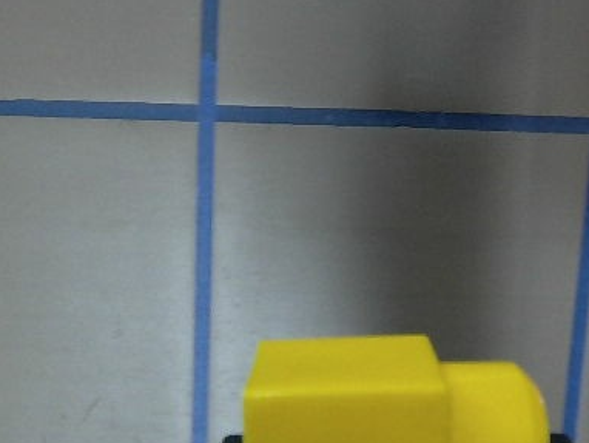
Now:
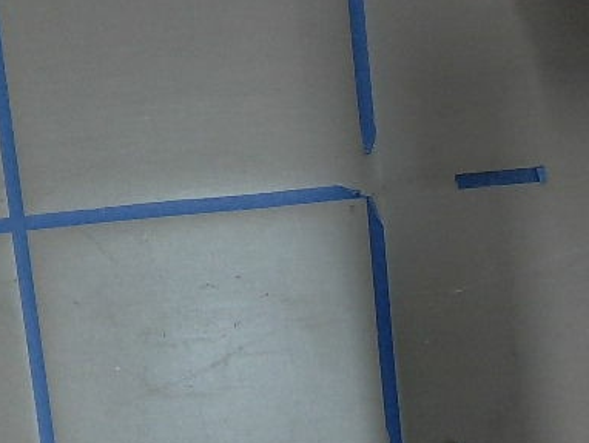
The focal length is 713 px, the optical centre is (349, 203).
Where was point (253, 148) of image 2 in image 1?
hidden
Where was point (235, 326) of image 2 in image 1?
out of view
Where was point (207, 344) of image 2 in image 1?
out of view
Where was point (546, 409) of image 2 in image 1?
out of view
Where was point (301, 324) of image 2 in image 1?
out of view
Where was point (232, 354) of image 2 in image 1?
out of view
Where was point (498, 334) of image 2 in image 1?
out of view
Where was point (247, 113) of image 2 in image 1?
hidden
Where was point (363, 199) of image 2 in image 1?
out of view
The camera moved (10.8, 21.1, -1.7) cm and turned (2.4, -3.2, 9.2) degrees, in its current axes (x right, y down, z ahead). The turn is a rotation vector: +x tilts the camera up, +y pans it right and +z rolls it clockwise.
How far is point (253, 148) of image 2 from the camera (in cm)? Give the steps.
Same point in image 1: hidden, so can't triangulate
Estimated depth ~ 47.9 cm
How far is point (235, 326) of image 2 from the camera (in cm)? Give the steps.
Same point in image 1: out of view, so can't triangulate
Estimated depth ~ 49.1 cm
